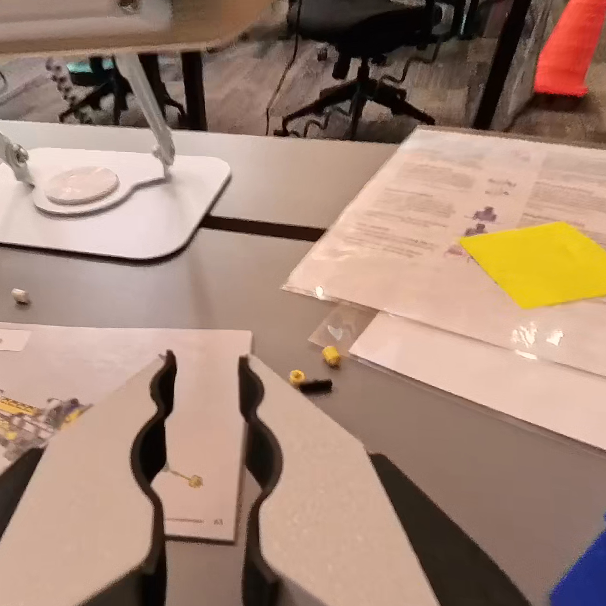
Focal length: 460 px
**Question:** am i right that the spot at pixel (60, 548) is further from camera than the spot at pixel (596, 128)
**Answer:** No.

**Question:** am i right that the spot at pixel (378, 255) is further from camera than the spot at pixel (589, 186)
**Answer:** No.

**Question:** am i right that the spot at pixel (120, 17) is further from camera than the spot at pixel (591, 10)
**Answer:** No.

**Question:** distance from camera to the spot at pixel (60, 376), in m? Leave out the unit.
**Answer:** 0.228

